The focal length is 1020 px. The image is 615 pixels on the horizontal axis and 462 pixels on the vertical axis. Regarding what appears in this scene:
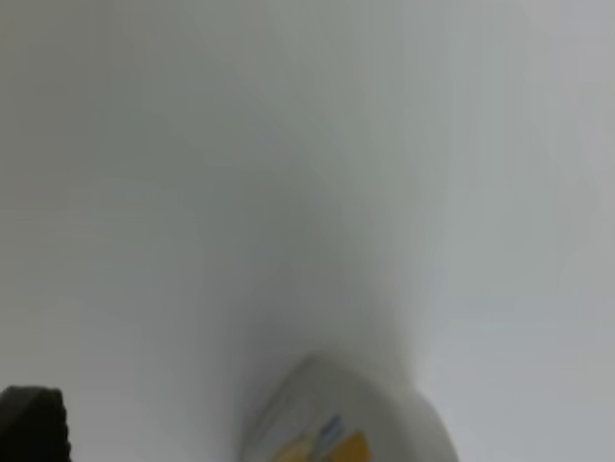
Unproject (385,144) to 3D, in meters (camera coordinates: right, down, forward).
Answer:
(0.016, -0.018, 0.208)

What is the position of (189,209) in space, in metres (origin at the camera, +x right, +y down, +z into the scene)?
(-0.024, -0.004, 0.209)

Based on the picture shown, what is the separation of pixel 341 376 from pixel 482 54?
2.78 inches

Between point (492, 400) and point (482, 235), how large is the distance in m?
0.038

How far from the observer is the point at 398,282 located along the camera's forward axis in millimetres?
216

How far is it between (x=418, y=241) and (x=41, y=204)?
7.7cm

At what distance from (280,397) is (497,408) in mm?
48

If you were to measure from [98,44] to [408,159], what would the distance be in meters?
0.066

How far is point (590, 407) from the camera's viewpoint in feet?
0.745

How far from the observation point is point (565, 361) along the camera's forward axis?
0.734 feet

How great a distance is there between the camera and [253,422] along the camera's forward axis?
0.731 ft

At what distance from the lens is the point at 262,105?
20.4 cm

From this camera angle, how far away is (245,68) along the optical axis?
0.664 ft

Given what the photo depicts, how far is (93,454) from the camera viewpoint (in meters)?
0.222

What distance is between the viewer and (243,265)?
0.700 ft

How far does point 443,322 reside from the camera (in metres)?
0.219

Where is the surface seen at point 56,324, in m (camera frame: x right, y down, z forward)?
(-0.051, 0.019, 0.214)

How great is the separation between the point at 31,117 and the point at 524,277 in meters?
0.107
